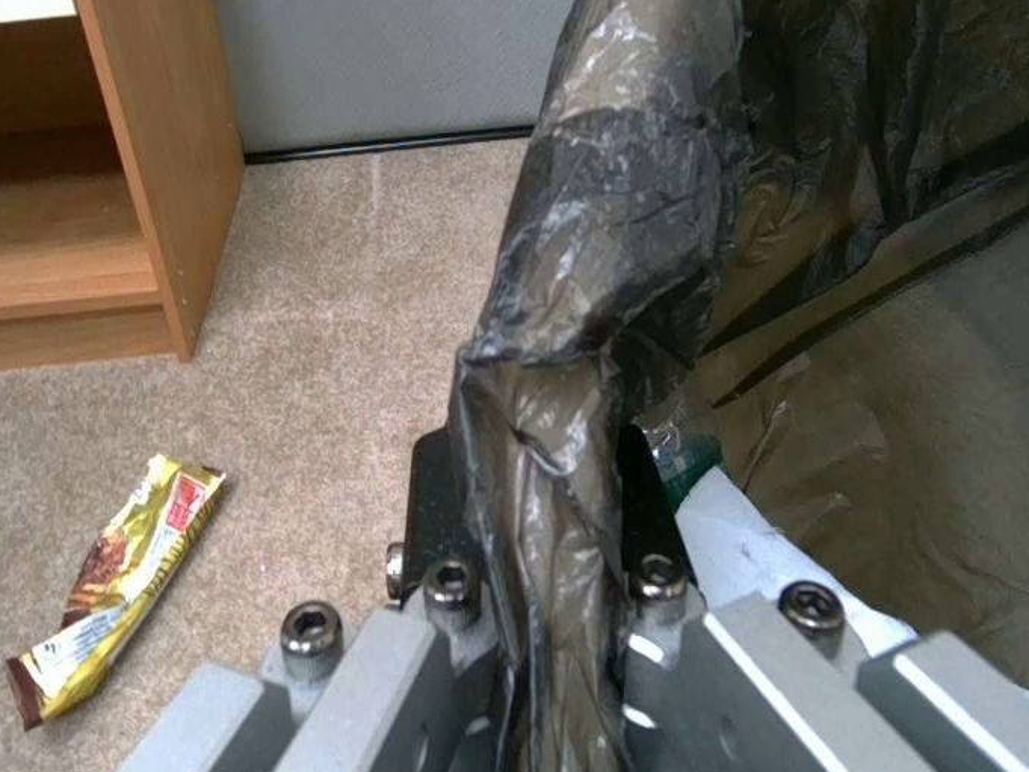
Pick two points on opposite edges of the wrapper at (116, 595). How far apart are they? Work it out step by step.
True span: about 5.5 cm
Edges: (80, 570), (144, 615)
Span in pixels = sqrt((144 - 80)^2 + (615 - 570)^2) = 78 px
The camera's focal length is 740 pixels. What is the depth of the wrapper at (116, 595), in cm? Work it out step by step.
Depth = focal length * true span / span in pixels = 740 * 5.5 / 78 = 52.2 cm
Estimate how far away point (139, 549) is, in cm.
52.5
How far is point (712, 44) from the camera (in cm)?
12.5
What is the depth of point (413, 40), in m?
0.784
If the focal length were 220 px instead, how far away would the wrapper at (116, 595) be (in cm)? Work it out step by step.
Depth = focal length * true span / span in pixels = 220 * 5.5 / 78 = 15.5 cm
